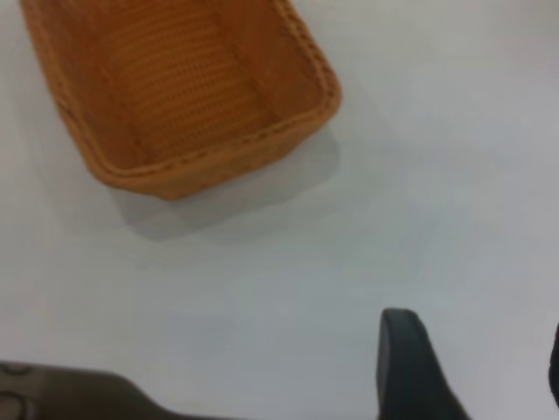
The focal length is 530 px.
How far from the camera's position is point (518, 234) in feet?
1.432

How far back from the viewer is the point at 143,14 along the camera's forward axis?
54.0 centimetres

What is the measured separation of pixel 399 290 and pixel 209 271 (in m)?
0.150

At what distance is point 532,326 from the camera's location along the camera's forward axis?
1.318 ft

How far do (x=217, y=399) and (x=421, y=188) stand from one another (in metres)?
0.238

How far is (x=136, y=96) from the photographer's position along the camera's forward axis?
0.498 meters

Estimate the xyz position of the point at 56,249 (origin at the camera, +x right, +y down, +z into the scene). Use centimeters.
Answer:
(-17.5, 2.8, 42.9)

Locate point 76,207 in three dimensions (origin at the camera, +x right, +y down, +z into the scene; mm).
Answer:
(-165, -5, 446)

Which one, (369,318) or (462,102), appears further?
(462,102)

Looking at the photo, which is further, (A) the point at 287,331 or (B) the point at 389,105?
(B) the point at 389,105

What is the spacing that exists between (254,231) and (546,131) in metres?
0.279

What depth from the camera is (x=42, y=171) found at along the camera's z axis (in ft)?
1.513

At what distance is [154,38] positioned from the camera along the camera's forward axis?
20.76 inches

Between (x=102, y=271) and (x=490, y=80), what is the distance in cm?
39.1

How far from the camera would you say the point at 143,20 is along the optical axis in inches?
21.11

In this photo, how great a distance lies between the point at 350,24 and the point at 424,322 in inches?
12.14

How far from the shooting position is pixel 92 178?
45.8 centimetres

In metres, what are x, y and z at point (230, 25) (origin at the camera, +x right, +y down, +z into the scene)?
(-0.044, -0.185, 0.525)

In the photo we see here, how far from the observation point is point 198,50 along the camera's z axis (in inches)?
20.52

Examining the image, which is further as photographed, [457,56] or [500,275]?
[457,56]

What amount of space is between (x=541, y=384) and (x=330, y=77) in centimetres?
27.1
